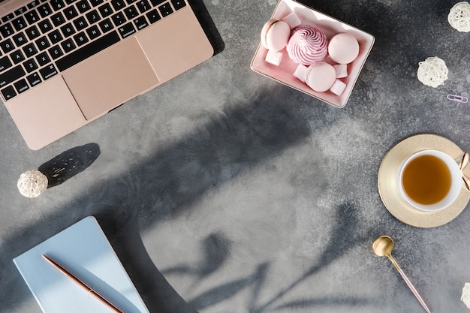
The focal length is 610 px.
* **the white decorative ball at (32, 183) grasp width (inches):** 1.8
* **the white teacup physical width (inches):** 3.7
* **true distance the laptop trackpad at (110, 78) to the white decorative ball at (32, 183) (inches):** 7.5
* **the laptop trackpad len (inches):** 4.6
